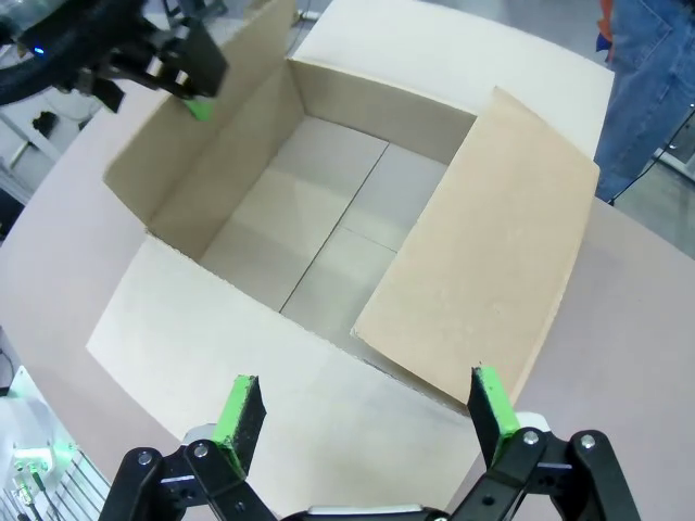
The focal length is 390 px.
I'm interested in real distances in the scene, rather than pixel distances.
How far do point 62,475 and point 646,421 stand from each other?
0.859m

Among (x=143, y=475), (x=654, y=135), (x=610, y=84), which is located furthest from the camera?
(x=654, y=135)

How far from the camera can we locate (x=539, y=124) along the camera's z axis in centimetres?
29.3

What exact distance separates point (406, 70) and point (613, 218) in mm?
291

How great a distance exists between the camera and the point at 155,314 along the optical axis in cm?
31.2

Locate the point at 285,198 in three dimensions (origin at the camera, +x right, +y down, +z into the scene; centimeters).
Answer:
(-7.3, -8.2, 44.9)

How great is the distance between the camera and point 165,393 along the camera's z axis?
11.19 inches

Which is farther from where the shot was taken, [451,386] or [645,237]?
[645,237]

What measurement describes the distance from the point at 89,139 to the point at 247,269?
0.441 metres

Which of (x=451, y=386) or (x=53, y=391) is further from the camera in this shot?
(x=53, y=391)

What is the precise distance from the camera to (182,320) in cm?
30.5

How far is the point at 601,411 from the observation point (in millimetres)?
317

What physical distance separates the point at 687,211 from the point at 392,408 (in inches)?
70.11

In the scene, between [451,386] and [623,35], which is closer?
[451,386]

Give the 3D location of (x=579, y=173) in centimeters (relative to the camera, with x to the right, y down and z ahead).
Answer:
(19.7, -8.1, 28.9)

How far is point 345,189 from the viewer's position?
44.2cm

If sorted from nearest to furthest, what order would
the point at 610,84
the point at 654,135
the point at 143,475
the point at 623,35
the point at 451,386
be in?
the point at 143,475
the point at 451,386
the point at 610,84
the point at 623,35
the point at 654,135

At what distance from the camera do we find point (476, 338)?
9.80 inches

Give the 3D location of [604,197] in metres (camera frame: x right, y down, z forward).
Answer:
(0.737, -0.206, 0.954)

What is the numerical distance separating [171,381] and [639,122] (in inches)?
37.42

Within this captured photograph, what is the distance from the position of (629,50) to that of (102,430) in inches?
42.17

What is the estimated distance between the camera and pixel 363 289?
1.300 ft

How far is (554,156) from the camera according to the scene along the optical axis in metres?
0.288
